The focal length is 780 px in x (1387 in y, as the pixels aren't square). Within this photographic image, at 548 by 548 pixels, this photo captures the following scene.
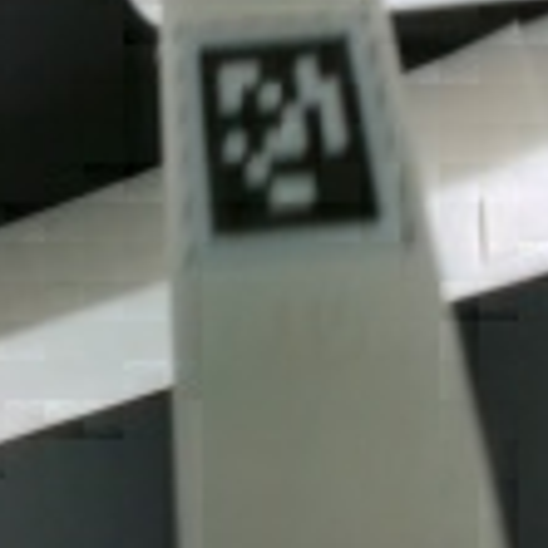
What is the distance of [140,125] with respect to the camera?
214mm

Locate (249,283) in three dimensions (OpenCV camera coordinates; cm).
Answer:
(-0.3, 0.1, 8.7)

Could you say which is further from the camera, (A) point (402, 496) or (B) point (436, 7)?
(B) point (436, 7)

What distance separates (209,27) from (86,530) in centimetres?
19.4

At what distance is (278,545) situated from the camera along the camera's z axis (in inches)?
2.92

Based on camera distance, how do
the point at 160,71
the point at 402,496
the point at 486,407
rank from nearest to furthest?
the point at 402,496
the point at 160,71
the point at 486,407

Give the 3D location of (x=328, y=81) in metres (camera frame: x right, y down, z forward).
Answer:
(0.007, -0.014, 0.102)

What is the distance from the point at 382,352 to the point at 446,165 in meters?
0.11

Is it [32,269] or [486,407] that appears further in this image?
[486,407]

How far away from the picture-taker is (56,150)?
21.7 centimetres

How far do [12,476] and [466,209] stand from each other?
164 millimetres

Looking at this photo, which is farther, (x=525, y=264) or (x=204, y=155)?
(x=525, y=264)

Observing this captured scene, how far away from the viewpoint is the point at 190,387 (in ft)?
0.27

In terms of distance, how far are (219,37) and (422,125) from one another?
0.10 m

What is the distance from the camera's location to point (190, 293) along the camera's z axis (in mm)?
86

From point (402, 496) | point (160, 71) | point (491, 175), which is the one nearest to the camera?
point (402, 496)

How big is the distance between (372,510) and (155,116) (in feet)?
0.48

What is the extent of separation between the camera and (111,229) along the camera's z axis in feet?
0.70

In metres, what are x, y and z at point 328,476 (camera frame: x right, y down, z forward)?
(0.005, 0.011, 0.078)

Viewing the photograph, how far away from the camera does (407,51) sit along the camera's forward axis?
0.21m

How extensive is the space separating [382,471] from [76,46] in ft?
0.49

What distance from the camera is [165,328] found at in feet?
0.67

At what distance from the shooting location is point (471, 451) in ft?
0.26
